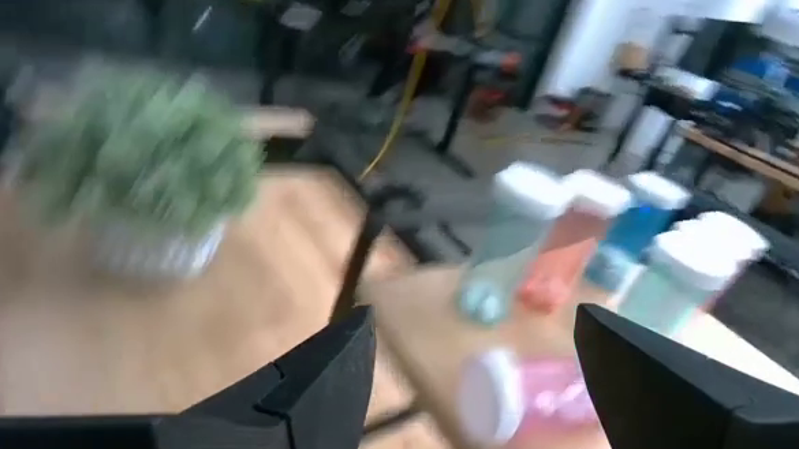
Prompt: If the gripper moves left in the camera's view, relative to the green plant is it heading away from it or toward it?
Response: toward it

Prompt: Would the camera flash's light be weaker by the time it reached the green plant than at the pink medicine bottle located at 600,197?
Response: yes

Prompt: To tow the green plant over to the white cap located at 491,388, which way should the robot drag it, left or right?
Response: right

Prompt: If a portrait-mode effect kept the foreground crisp and blurred the background, which of the white cap located at 491,388 or the green plant would end up blurrier?
Response: the green plant

Prompt: For the longest reach from an image edge to the pink medicine bottle located at 600,197, should the arm enter from the right or left edge?
Response: left

